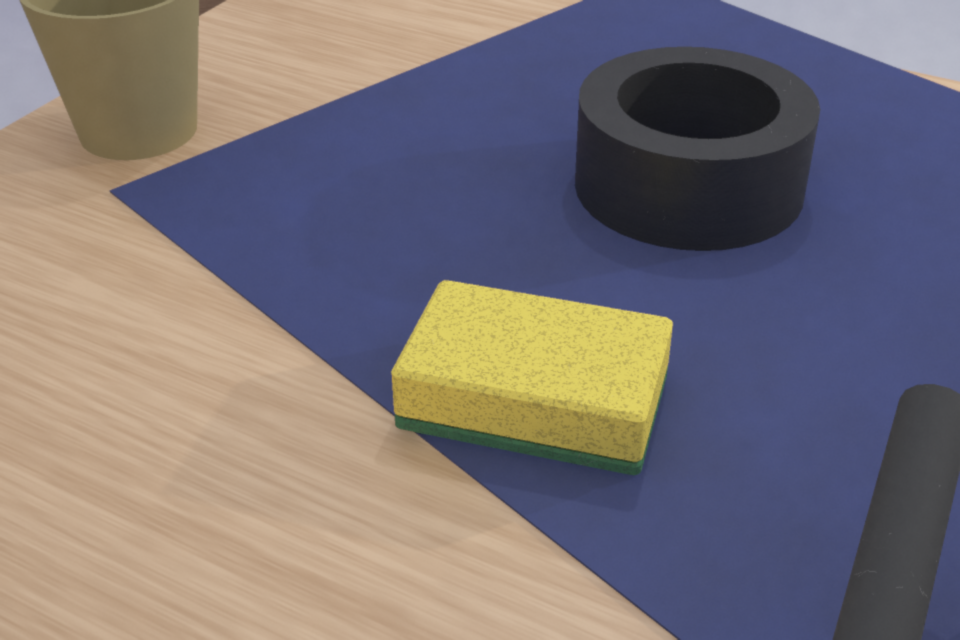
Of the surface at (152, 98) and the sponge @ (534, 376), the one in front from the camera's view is the sponge @ (534, 376).
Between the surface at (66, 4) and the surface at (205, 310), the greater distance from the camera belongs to the surface at (66, 4).
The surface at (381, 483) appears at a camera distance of 45.4 cm.
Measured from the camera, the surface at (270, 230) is 58.4 cm away.
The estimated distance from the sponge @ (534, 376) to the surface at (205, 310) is 16.4 cm.
